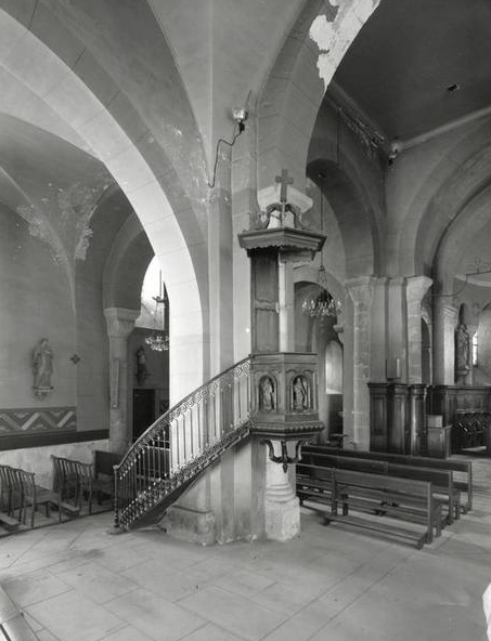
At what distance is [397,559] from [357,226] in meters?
7.80

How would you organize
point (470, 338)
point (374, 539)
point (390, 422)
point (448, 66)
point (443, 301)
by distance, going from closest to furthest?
point (374, 539) → point (448, 66) → point (390, 422) → point (443, 301) → point (470, 338)

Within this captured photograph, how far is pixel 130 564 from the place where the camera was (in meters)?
5.69

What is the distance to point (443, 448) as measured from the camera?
11.2 meters

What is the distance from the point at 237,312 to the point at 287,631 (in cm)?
403

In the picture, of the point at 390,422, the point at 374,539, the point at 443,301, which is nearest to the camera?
the point at 374,539

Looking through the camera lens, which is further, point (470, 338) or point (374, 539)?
point (470, 338)

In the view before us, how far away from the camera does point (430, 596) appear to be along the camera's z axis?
4.80 meters

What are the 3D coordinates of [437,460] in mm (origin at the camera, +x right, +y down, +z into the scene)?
(3163, 2314, 7973)

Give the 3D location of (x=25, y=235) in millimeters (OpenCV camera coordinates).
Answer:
(-4755, -1838, 10472)

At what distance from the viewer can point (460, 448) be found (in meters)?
14.3

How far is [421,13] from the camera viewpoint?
8.20m

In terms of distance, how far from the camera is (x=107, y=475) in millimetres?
10999

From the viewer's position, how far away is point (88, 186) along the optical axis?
1030 cm

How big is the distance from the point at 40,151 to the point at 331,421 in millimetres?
14585

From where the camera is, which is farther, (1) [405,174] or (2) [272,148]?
(1) [405,174]

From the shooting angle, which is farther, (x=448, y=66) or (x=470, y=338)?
(x=470, y=338)

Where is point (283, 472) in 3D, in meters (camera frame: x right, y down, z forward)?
(0.53, 2.12, 6.73)

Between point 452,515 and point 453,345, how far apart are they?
8500 mm

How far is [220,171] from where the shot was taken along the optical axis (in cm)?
721

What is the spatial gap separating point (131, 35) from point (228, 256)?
3233 mm

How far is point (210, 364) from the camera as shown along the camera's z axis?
274 inches

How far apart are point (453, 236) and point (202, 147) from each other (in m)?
9.07
